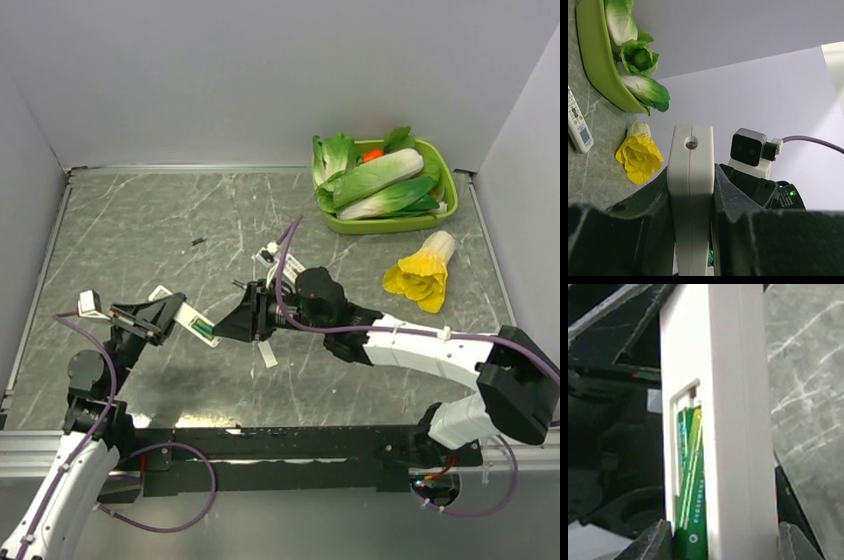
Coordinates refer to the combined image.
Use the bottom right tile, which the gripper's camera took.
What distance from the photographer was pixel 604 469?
0.33m

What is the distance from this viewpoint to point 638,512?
37.3cm

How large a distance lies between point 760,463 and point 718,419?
16 mm

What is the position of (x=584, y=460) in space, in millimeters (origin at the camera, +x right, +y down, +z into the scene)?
(-68, 22, 320)

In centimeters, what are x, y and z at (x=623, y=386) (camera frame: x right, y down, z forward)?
(-4.1, -1.7, 28.5)

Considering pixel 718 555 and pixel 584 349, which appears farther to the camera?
pixel 584 349

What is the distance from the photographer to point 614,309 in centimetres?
18.0

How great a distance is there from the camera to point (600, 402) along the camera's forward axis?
0.29 metres

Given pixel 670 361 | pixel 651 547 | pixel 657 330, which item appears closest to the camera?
pixel 651 547

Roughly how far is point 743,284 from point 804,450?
30.7 centimetres

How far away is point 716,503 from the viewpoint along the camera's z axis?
139mm

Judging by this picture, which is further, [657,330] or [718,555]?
[657,330]

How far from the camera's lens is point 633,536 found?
1.306ft

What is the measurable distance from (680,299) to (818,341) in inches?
12.66

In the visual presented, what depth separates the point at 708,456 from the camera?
14.4 centimetres

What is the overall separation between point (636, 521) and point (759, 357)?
9.95 inches

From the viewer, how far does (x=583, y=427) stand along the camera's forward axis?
0.31 m
